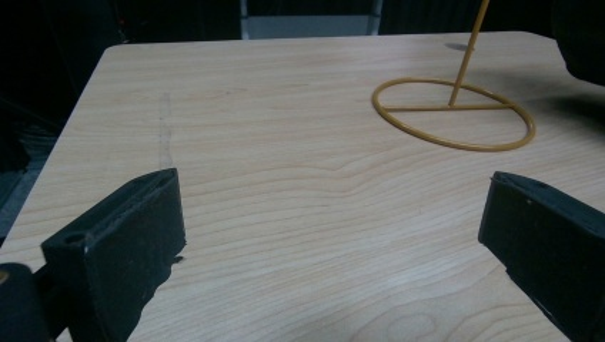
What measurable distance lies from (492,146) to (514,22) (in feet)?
4.72

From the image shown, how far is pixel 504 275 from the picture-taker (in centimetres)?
16.5

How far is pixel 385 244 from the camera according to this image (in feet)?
0.58

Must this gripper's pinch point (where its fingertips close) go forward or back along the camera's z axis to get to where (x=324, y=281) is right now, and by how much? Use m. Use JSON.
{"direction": "forward", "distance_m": 0.044}

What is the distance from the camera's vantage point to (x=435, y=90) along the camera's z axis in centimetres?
36.9

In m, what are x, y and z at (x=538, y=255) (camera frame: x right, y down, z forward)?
(0.055, 0.020, 0.072)

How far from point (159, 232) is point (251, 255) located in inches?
3.81

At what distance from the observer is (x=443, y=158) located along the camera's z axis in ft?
0.82

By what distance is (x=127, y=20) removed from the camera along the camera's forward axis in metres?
1.66

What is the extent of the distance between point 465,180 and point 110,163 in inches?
10.35

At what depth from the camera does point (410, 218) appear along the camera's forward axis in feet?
0.64

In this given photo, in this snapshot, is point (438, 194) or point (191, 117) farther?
point (191, 117)

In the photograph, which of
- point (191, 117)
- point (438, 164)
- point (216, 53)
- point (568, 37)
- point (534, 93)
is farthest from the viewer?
point (216, 53)

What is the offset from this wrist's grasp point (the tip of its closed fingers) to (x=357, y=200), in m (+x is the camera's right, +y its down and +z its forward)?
(0.027, 0.012, 0.094)

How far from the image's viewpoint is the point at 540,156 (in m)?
0.26

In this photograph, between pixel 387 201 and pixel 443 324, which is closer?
pixel 443 324

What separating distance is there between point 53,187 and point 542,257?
0.846 feet

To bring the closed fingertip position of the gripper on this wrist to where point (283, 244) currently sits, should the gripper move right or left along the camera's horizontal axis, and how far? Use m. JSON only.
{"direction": "left", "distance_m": 0.021}

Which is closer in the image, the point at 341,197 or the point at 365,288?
the point at 365,288

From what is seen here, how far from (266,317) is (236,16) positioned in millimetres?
1678

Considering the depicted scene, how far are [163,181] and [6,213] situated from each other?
1128 mm

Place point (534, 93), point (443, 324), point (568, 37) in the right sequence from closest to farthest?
point (443, 324)
point (568, 37)
point (534, 93)

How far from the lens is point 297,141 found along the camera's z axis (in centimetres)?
26.2

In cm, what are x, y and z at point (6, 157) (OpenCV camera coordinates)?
(-93.5, -4.4, 97.1)

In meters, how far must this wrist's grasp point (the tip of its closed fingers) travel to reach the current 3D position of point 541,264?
0.06

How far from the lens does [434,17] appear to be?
2273 millimetres

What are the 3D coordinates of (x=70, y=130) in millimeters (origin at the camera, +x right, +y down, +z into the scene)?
(-196, -35, 260)
